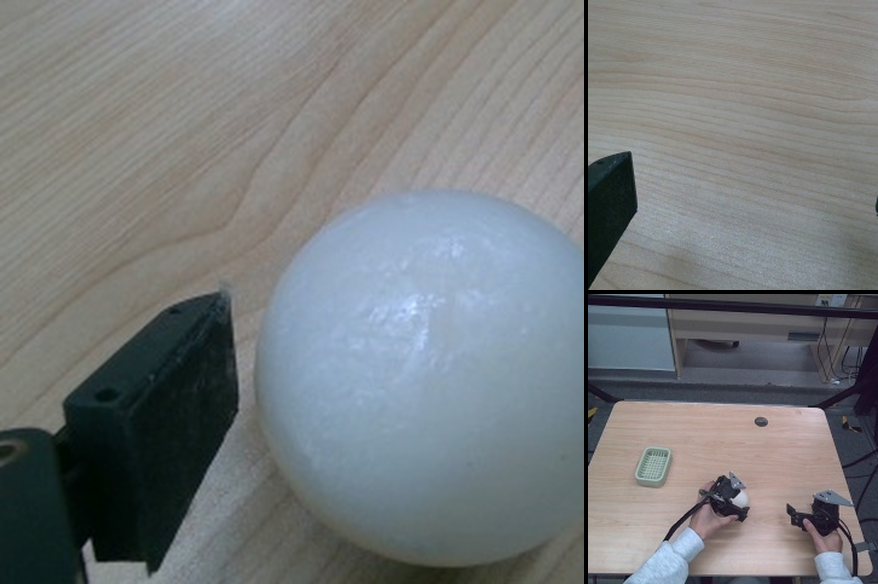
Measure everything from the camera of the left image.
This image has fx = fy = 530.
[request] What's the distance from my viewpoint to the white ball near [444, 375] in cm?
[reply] 8 centimeters
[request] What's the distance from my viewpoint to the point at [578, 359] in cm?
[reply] 8 centimeters
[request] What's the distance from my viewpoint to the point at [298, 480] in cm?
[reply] 8 centimeters
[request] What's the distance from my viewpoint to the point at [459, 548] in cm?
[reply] 8 centimeters
